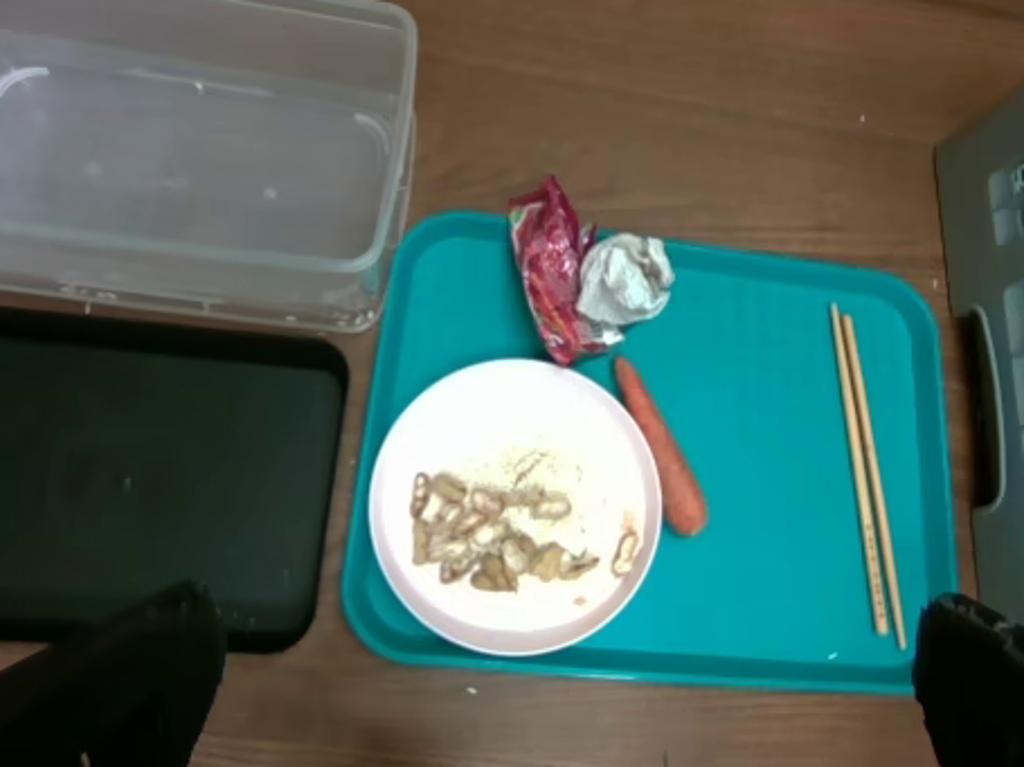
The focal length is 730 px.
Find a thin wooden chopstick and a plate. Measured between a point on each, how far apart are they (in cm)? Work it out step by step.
Thin wooden chopstick: at (847, 392), depth ~ 54.7 cm
Plate: at (512, 408), depth ~ 49.2 cm
Difference across the image ~ 24.7 cm
Depth difference = 54.7 - 49.2 = 5.5 cm
Total distance = sqrt(difference across the image**2 + depth difference**2) = sqrt(24.7**2 + 5.5**2) = 25.3 cm
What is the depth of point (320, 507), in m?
0.467
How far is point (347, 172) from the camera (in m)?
0.534
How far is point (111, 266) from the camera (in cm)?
43.3
